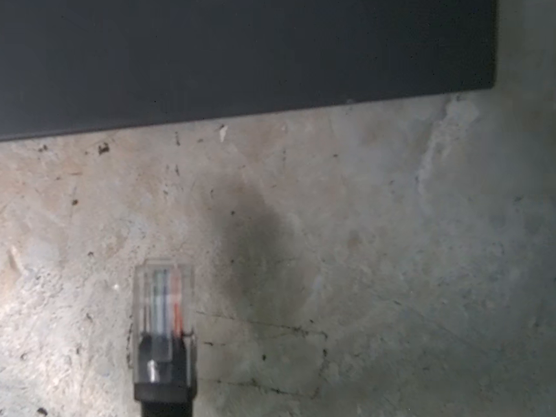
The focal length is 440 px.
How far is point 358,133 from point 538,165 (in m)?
0.047

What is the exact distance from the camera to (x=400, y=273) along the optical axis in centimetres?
12.8

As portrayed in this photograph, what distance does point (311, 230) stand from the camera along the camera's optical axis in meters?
0.121

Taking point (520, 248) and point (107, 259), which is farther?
point (520, 248)

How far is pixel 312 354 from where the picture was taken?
12.6 cm

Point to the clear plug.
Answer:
[163, 323]

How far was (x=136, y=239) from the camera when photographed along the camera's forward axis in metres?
0.111

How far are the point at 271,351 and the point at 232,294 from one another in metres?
0.019

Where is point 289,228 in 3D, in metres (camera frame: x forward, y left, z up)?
(0.120, -0.002, -0.005)

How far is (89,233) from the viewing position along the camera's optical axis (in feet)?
0.353

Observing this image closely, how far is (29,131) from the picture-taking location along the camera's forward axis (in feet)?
0.259

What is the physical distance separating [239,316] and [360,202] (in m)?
0.043

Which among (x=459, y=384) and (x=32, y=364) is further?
(x=459, y=384)

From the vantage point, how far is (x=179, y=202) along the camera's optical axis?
0.112m

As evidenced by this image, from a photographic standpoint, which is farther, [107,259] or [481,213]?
[481,213]

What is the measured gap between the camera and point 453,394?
0.449 ft

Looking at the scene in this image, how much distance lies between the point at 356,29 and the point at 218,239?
0.055 meters

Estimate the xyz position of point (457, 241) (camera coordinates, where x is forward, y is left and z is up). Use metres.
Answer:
(0.131, -0.045, -0.008)
